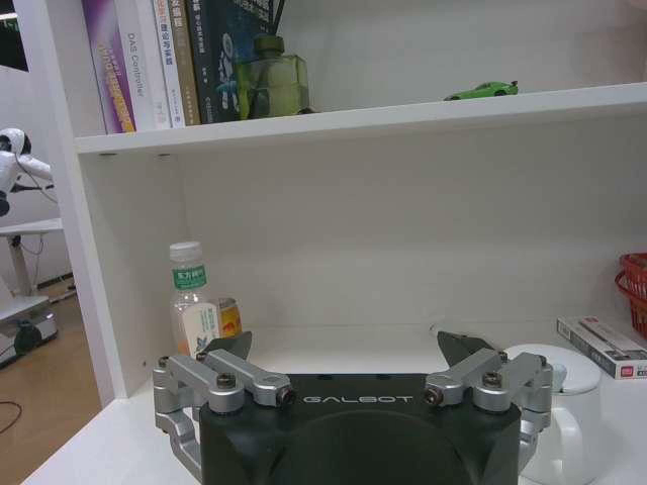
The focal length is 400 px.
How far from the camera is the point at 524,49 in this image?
588 mm

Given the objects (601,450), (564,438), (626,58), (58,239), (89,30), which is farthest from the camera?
(58,239)

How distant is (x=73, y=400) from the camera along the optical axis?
6.395ft

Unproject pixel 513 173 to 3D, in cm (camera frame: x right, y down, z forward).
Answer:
(30.0, -11.8, 62.4)

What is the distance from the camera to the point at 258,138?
0.479 meters

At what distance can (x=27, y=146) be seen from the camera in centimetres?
272.3

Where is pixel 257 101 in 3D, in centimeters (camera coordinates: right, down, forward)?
(-9.0, -20.0, 54.0)

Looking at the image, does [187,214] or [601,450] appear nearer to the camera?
[601,450]

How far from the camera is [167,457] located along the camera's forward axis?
412 millimetres

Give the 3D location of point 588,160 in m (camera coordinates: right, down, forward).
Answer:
(0.409, -0.136, 0.605)

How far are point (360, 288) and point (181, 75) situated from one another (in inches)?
16.98

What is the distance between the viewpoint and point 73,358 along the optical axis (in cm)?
240.8

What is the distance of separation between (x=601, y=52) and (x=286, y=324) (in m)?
0.662

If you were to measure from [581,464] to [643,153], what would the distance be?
495 mm

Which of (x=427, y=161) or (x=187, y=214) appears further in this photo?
(x=187, y=214)

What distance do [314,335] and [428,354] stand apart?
7.75 inches

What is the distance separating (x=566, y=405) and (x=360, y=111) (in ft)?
1.085

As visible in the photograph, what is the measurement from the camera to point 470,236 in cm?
65.6

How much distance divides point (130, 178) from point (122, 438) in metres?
0.343

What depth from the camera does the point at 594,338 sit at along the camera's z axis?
555 mm

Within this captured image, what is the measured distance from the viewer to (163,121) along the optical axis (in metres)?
0.501

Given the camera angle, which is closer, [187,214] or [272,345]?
[272,345]

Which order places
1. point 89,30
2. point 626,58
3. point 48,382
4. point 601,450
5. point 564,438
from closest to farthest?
point 564,438, point 601,450, point 89,30, point 626,58, point 48,382
